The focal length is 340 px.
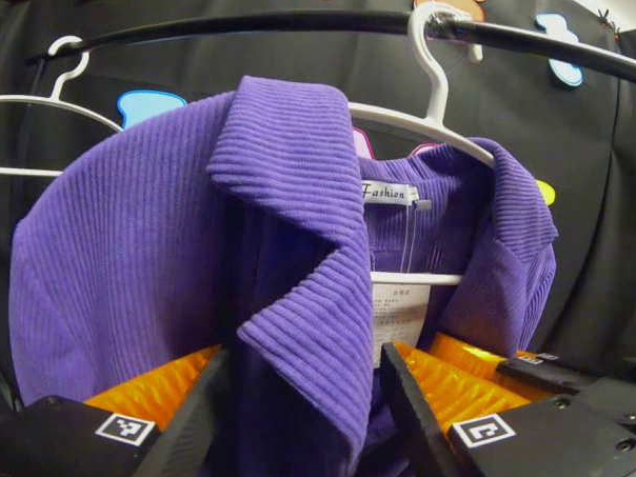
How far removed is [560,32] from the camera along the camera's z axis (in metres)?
0.59

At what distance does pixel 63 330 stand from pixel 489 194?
9.84 inches

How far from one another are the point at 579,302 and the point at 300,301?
1013 millimetres

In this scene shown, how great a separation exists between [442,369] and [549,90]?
881 mm

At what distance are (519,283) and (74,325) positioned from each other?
0.23 m

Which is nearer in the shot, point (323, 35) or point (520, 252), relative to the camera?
point (520, 252)

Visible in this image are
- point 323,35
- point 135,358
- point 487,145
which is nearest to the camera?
point 135,358

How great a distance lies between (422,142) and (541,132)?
0.34 m

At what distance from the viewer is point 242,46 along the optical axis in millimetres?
567

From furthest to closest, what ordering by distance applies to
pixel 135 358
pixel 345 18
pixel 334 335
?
pixel 345 18
pixel 135 358
pixel 334 335

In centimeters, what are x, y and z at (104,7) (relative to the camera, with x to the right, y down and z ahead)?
(-52.8, -60.9, 50.5)

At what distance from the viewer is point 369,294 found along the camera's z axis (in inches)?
4.40

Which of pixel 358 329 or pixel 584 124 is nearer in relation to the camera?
pixel 358 329

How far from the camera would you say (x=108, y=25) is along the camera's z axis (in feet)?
1.71

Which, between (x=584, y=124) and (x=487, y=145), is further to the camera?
(x=584, y=124)

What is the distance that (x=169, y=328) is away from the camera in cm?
13.8

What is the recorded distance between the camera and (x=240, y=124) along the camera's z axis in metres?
0.11

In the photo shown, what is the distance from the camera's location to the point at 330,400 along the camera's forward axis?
88mm

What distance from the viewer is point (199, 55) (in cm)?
56.3

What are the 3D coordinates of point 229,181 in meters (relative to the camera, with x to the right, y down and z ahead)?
(-0.028, -0.020, 0.102)

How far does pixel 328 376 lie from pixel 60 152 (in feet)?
2.67

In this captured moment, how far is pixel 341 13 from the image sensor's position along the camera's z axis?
0.16 metres

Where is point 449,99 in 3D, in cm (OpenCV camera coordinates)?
(28.4, -32.5, 61.9)
